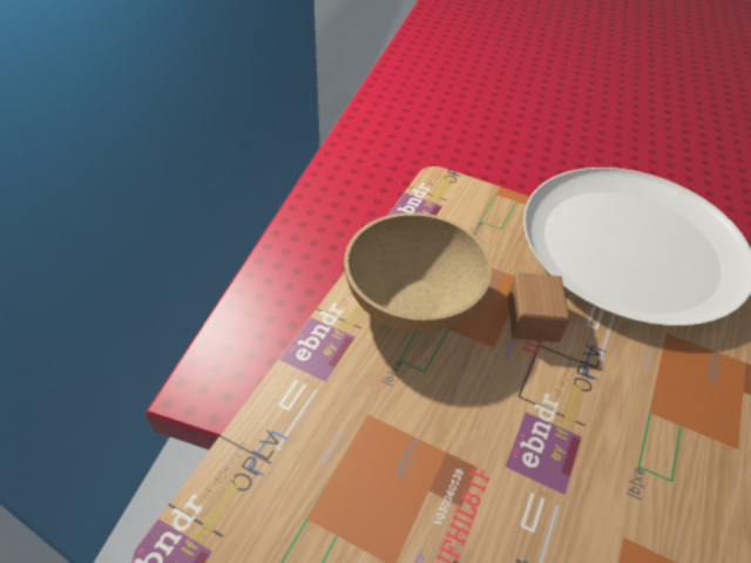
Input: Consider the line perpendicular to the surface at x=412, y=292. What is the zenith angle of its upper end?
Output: 0 degrees.
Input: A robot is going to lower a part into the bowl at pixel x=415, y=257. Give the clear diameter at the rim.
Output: 96 mm.
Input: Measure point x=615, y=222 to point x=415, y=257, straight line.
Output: 182 mm.
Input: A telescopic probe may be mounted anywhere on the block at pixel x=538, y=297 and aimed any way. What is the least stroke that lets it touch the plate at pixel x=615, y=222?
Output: 4 mm.
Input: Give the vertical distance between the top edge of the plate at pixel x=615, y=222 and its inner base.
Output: 12 mm.
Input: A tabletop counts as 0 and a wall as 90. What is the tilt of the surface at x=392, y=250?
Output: 49 degrees.
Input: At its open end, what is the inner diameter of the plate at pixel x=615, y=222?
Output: 176 mm.
